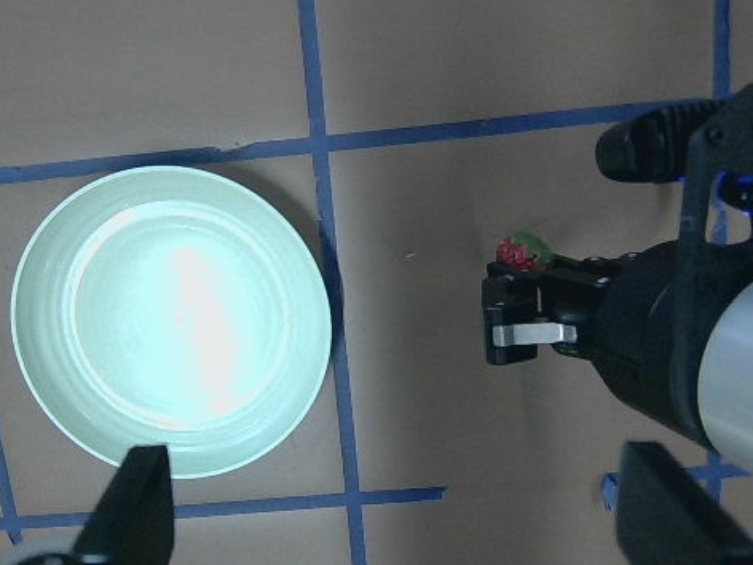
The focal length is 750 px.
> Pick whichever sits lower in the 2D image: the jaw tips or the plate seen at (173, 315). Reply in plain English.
The jaw tips are lower in the 2D image.
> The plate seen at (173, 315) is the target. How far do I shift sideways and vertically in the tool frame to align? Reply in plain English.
You'd move 0.123 m left and 0.044 m down.
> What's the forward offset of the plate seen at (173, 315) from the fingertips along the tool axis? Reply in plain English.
0.304 m in the pointing direction.
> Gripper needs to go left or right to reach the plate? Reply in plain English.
The plate? left.
